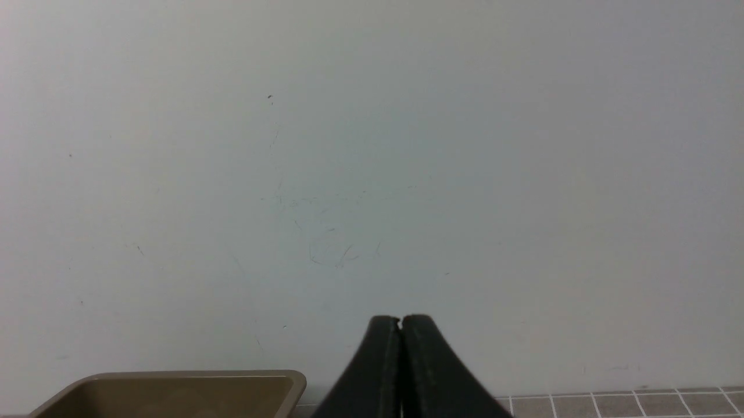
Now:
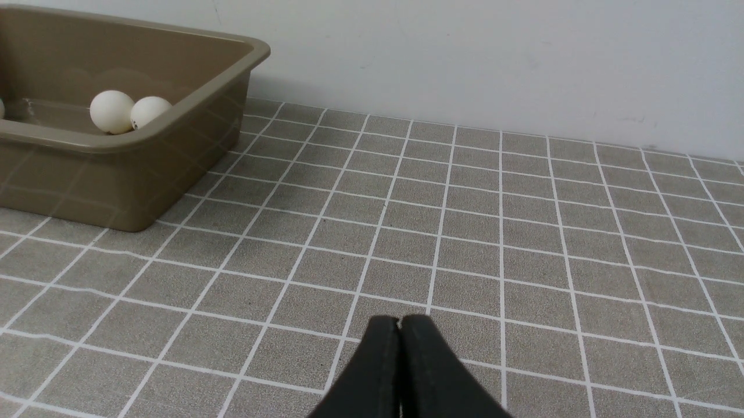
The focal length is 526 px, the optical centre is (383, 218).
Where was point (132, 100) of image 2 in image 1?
out of view
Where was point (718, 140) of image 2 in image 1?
[697, 373]
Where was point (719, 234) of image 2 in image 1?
out of view
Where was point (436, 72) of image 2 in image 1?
hidden
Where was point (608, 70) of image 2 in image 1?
[581, 335]
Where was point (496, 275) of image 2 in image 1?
out of view
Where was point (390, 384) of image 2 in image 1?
on the gripper
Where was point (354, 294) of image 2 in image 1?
out of view
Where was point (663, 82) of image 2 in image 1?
[630, 336]
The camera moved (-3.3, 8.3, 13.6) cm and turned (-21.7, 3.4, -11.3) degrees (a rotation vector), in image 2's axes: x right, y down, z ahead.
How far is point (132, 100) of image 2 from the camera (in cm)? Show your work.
In image 1: out of view, so can't triangulate
Estimated depth ≈ 53.3 cm
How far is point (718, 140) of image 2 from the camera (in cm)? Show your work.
In image 1: (697, 373)
Lens distortion: small
With the camera's turn undone = (697, 373) rotated by (21.7, -3.4, 11.3) degrees = (626, 219)
Parallax in x = 626 - 718 = -92 px
Pixels from centre = 626 - 383 = 243 px
Depth = (focal length × move right - pixels from centre × move ahead) / parallax = (526 × (-3.3) - 243 × 13.6) / (-92) = (-1735.8 - 3304.8) / (-92) = -5040.6 / (-92) = 54.8 cm
